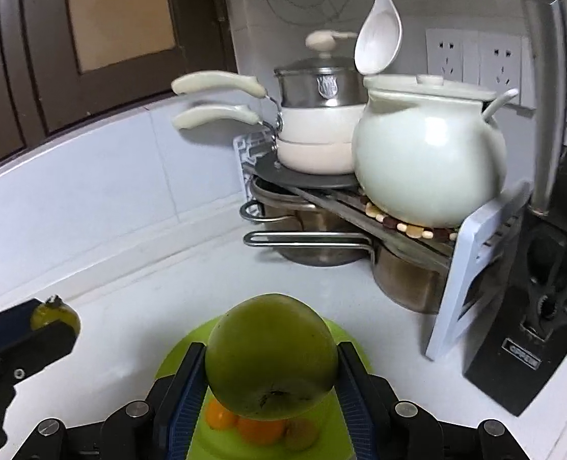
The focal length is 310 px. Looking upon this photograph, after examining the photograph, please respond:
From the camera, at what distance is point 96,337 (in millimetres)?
364

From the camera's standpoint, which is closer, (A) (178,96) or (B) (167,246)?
(A) (178,96)

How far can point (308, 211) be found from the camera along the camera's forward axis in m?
0.403

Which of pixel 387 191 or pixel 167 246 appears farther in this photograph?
pixel 167 246

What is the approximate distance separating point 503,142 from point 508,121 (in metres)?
0.134

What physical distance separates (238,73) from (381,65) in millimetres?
321

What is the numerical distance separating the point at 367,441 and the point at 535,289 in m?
0.199

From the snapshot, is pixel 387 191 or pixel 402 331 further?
pixel 402 331

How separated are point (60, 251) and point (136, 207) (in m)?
0.153

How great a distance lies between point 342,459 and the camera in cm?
19.8

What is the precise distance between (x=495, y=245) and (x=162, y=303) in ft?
1.373

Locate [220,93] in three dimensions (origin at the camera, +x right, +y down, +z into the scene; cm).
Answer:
(-10.1, -22.7, 47.5)

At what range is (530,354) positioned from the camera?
0.631ft

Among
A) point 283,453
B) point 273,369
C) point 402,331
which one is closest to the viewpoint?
point 273,369

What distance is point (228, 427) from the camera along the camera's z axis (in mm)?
234

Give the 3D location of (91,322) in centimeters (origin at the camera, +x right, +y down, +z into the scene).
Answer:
(-28.5, 13.2, 38.9)

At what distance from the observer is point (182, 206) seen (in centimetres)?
51.9

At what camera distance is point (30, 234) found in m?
0.384

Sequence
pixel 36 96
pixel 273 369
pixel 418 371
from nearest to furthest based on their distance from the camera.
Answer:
pixel 273 369
pixel 418 371
pixel 36 96

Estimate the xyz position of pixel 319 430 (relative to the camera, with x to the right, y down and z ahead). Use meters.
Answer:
(0.034, 0.173, 0.232)

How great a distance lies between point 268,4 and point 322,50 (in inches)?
6.21

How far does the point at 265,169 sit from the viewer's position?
453 millimetres

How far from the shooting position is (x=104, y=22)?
38.2 cm
